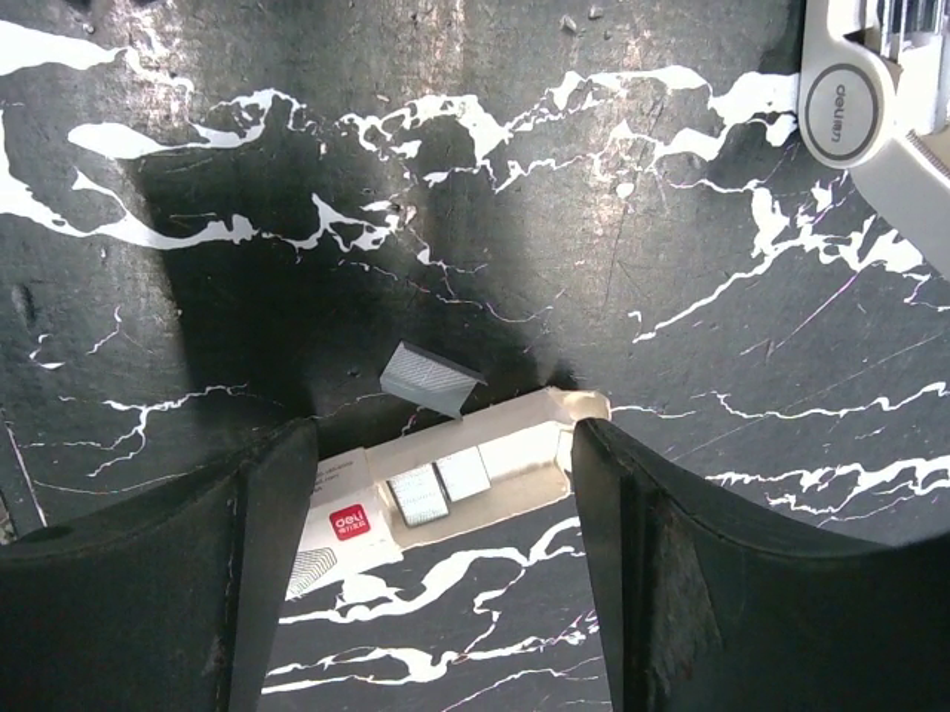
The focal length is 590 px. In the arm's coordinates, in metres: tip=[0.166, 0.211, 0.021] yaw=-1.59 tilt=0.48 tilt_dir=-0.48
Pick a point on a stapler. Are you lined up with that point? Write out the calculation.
Stapler: at (876, 55)
Where the gripper would land: (436, 407)
Gap right in the picture ≈ 0.090 m
Gap up in the picture ≈ 0.087 m
Picture right, in the arm's axes = (cos(yaw), sin(yaw)) = (cos(-1.59), sin(-1.59)) = (-0.019, -1.000)
Picture up, in the arm's axes = (-sin(yaw), cos(yaw)) = (1.000, -0.019)
Move = gap right × picture right + gap up × picture up = 0.090 × (-0.019, -1.000) + 0.087 × (1.000, -0.019) = (0.085, -0.092) m
Goal = tip + move = (0.166, 0.211) + (0.085, -0.092) = (0.251, 0.119) m
Length of the move = √(0.085² + (-0.092)²) = 0.125 m
Lined up (within 0.02 m)? 0.125 ≥ 0.02, so no
